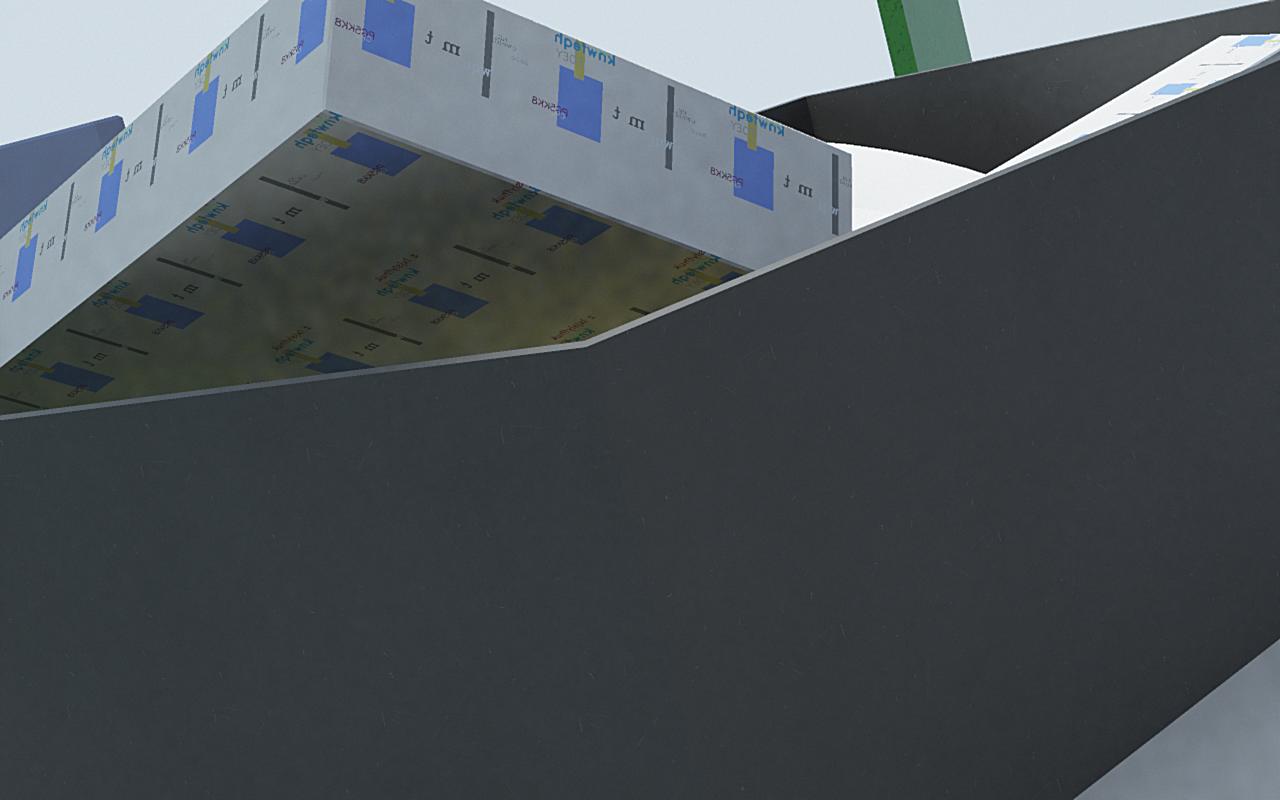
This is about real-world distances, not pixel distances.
Between pixel [965, 56] and pixel [1102, 102], how far is it? A rough figure will do.
Answer: Approximately 224 centimetres
Estimate depth: pixel [55, 546]. A rough figure will do.
Answer: Approximately 72 centimetres
Am I right that pixel [997, 587] is closer to the camera than pixel [965, 56], or not? Reply YES or NO.
Answer: YES
which is nearer, pixel [862, 681] or pixel [18, 635]
Answer: Pixel [862, 681]
What's the camera depth reading for pixel [1102, 102]? A rough figure will do.
Answer: Approximately 114 centimetres
